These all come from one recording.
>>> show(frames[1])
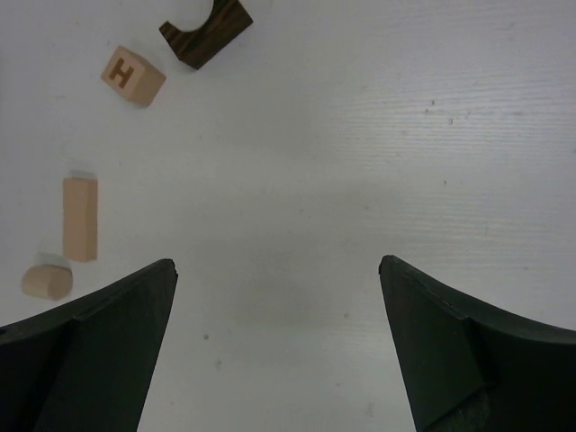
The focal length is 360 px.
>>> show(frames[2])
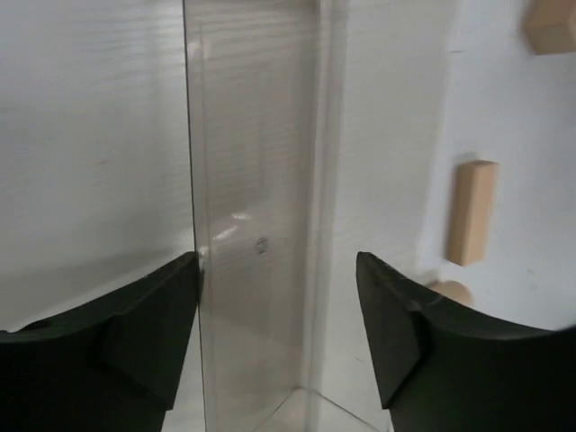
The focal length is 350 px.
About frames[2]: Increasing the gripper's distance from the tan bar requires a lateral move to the left.
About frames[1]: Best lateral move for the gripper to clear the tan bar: right.
